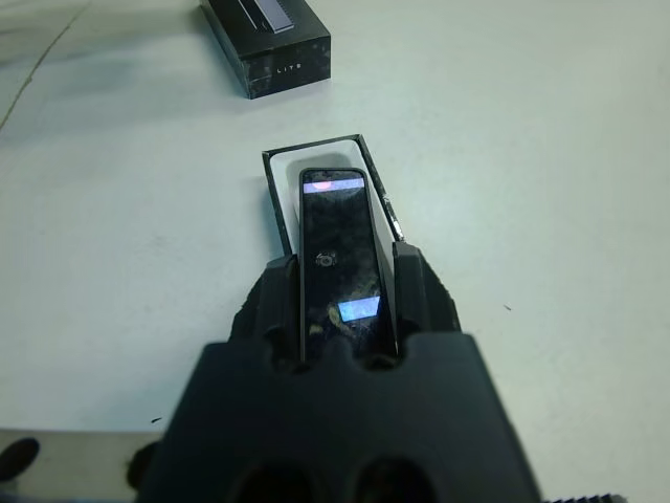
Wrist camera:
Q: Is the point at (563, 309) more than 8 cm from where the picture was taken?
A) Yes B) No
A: A
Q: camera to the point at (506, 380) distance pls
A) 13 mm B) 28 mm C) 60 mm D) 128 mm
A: D
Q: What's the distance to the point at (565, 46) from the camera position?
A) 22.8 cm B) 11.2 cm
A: A
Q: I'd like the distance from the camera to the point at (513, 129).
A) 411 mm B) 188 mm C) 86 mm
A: B
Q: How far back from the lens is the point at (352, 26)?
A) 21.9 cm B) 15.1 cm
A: A
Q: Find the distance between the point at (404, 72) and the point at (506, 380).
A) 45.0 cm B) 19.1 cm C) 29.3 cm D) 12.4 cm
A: B
